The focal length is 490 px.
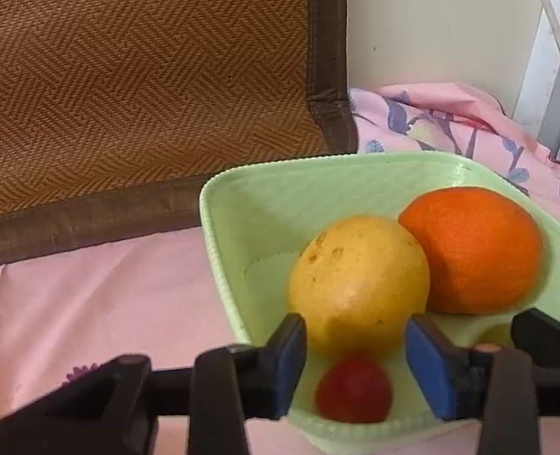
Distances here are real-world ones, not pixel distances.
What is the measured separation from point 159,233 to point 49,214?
79 mm

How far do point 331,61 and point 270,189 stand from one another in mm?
155

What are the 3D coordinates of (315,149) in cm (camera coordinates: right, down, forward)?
(2.7, -5.9, 36.7)

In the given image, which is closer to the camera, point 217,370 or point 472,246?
point 217,370

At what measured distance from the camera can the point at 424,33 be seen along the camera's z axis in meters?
0.41

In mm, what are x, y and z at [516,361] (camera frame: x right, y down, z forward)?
(48, 28, 89)

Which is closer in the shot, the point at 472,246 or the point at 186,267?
the point at 472,246

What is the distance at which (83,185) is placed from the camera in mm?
319

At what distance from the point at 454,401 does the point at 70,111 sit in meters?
0.32

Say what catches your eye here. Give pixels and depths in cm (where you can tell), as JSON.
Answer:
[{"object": "green tray", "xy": [247, 200], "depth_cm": 26.3}, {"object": "yellow mango", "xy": [359, 280], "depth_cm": 18.3}, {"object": "pink floral cloth", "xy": [91, 287], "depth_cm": 25.3}, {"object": "large orange", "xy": [473, 251], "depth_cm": 20.4}, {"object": "small red tomato", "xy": [355, 389]}]

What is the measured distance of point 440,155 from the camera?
0.29m

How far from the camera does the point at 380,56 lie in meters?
0.41

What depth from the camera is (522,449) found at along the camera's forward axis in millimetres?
60

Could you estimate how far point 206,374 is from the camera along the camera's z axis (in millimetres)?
94

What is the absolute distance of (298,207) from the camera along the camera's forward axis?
277mm

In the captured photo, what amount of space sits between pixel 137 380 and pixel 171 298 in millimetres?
163

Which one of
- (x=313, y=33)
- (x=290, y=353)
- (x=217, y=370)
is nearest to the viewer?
(x=217, y=370)

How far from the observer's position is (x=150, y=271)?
268 mm
